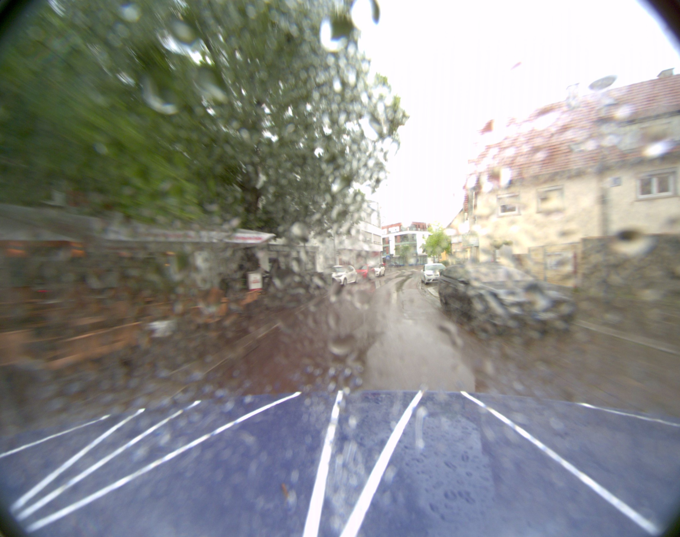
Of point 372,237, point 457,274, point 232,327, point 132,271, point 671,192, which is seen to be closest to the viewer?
point 232,327

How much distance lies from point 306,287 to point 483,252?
36.6ft

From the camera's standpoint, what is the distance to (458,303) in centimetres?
682

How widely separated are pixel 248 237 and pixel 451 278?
6538mm

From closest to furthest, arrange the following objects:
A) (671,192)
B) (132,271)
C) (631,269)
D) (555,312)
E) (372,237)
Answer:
1. (555,312)
2. (631,269)
3. (132,271)
4. (671,192)
5. (372,237)

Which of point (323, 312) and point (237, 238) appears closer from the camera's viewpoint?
point (237, 238)

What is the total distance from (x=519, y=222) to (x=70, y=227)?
715 inches

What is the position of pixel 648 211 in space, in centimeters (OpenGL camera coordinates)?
(1445, 279, -1124)

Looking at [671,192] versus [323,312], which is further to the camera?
[671,192]

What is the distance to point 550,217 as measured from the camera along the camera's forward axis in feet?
42.6

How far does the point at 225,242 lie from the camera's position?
21.3ft

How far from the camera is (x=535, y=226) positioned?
1334 centimetres

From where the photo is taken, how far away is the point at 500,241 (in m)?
13.8

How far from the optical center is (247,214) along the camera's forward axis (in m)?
9.30

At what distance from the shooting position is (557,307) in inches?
172

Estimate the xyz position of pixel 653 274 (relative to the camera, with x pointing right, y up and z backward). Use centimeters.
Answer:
(1023, -13, -782)

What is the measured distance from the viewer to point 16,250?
7.78m

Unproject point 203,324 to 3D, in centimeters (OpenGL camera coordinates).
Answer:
(-270, -105, -469)

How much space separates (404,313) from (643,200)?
1361 cm

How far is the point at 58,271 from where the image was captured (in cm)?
1497

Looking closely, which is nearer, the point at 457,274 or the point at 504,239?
the point at 457,274

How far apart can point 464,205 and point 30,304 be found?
35585 millimetres

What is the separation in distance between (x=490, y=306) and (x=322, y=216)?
369 inches
